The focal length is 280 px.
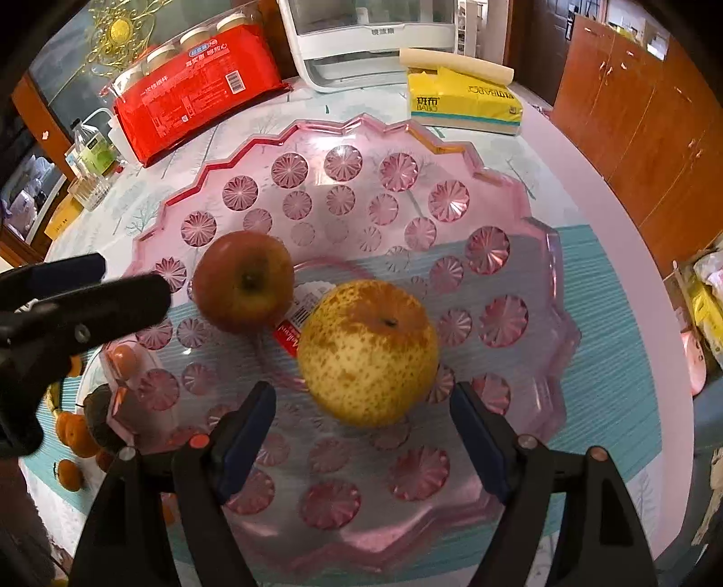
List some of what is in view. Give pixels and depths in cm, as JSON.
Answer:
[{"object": "pink plate", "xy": [520, 217], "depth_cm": 12.7}, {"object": "pear", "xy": [368, 352], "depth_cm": 10.2}]

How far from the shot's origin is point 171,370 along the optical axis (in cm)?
14.2

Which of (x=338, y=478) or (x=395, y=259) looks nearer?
(x=338, y=478)

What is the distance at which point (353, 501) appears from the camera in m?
0.10

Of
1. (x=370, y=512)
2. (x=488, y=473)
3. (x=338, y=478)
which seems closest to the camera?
(x=488, y=473)

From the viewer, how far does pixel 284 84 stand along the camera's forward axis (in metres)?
0.35

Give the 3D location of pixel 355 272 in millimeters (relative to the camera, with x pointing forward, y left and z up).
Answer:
(194, 5, 27)

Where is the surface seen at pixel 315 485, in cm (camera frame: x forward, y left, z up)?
(11.1, 2.3, -8.3)

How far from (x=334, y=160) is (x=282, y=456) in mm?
201

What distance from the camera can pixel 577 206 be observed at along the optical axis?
0.665 ft

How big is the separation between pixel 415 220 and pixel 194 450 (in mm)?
176

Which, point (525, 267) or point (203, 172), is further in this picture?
point (203, 172)

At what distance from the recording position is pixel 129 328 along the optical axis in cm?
6.4

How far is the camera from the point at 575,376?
0.484 ft

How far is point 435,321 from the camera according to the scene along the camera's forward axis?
0.16m

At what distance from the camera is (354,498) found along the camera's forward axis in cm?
10.2

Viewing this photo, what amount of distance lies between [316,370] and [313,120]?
0.18 meters

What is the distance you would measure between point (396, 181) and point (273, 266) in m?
0.10
